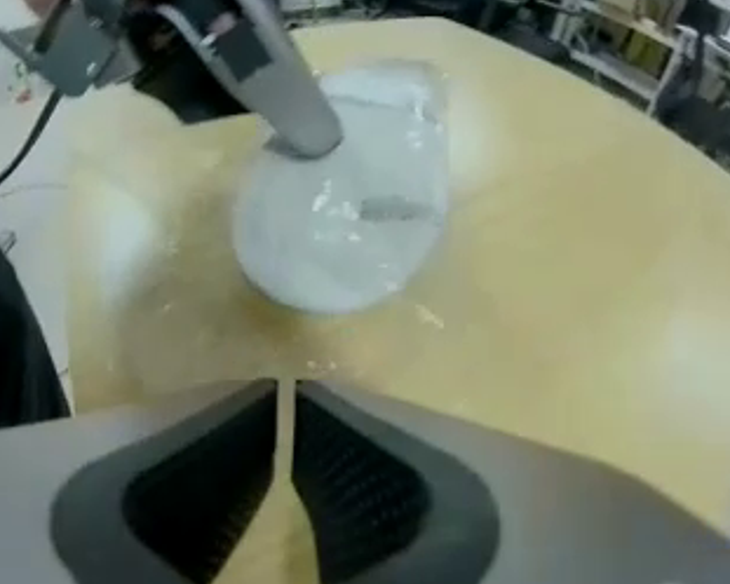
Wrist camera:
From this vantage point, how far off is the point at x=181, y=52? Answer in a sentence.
Relative to the camera, the point at x=181, y=52 sits at a depth of 11.9cm.
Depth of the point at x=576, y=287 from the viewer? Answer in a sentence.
From the look of it, the point at x=576, y=287 is 20.3cm from the camera.
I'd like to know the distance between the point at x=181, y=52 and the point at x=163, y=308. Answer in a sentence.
In the real scene, the point at x=181, y=52 and the point at x=163, y=308 are separated by 12.5cm, point to point.
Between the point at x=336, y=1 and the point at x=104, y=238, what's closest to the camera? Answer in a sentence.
Comparing the point at x=336, y=1 with the point at x=104, y=238, the nearer to the camera is the point at x=104, y=238.
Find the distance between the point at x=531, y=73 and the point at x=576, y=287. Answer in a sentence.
The 3D distance between the point at x=531, y=73 and the point at x=576, y=287 comes to 35.5cm.
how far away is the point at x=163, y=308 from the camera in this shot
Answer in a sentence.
The estimated depth of the point at x=163, y=308 from the camera is 16.1cm.
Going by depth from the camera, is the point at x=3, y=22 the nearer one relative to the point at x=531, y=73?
No.
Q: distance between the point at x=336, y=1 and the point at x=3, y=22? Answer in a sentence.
Going straight from the point at x=336, y=1 to the point at x=3, y=22 covers 300.1cm.
